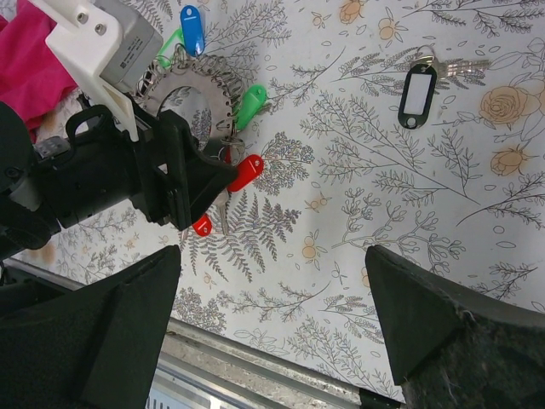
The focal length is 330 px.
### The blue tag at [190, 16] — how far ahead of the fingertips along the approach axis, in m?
0.291

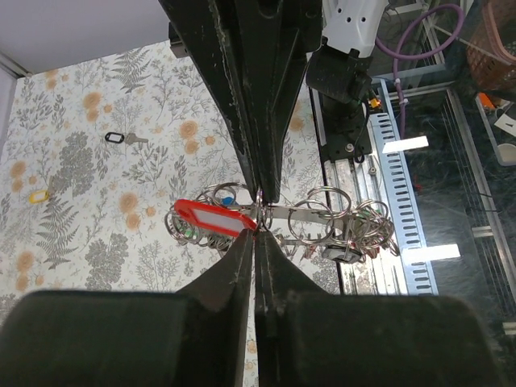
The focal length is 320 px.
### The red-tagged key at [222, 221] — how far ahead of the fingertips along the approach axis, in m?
0.007

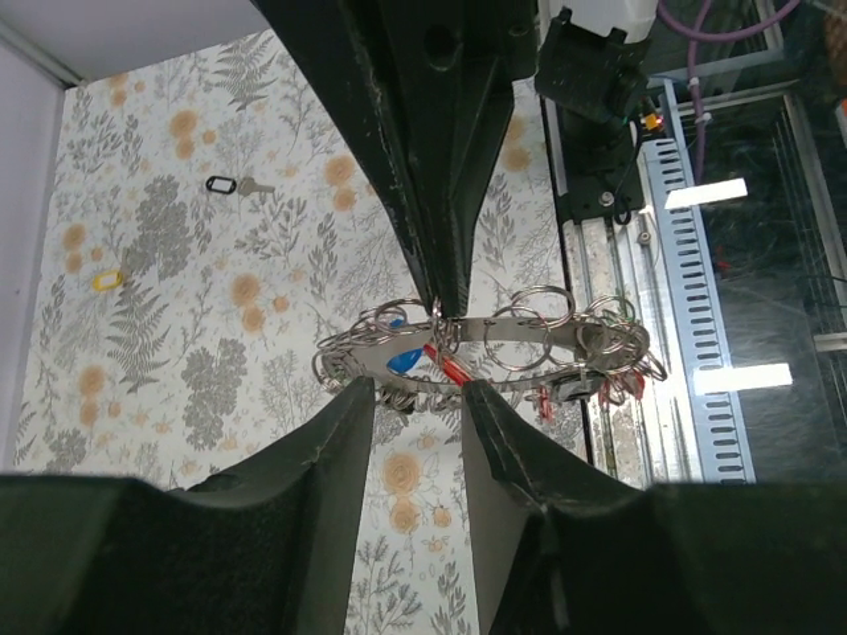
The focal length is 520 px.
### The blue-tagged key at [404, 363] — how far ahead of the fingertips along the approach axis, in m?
0.030

